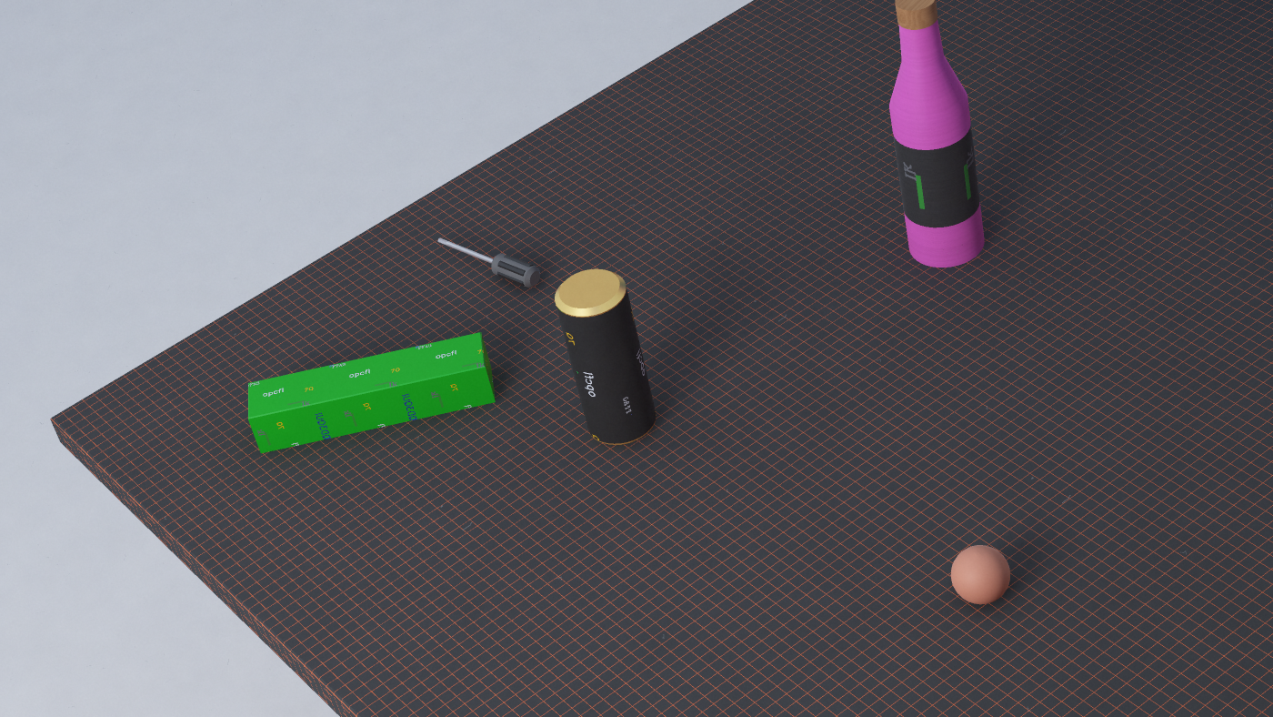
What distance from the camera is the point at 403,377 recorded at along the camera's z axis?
6.408 feet

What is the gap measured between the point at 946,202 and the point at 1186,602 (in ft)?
1.352

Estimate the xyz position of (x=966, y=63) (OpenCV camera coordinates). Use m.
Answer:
(0.287, -0.257, 2.204)

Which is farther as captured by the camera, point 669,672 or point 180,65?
point 180,65

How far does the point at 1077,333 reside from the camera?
1.908 meters

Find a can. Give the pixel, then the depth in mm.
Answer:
[606,356], 1844 mm

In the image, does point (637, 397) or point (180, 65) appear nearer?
point (637, 397)

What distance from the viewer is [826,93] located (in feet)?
7.244

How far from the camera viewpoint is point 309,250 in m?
3.310

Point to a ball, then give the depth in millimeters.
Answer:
[980, 574], 1689 millimeters

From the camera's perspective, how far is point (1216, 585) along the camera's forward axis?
1.690m

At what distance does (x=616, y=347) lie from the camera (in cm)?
184.3

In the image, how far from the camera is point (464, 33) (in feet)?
11.975

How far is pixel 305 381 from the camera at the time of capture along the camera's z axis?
197.1 centimetres

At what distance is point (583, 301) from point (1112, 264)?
0.430 m

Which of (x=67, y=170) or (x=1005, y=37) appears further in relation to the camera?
(x=67, y=170)

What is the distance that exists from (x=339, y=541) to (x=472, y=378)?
16.9 centimetres

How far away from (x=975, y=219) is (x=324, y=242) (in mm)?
1498

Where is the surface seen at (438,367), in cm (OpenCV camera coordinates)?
(-15.3, 0.7, 195.5)
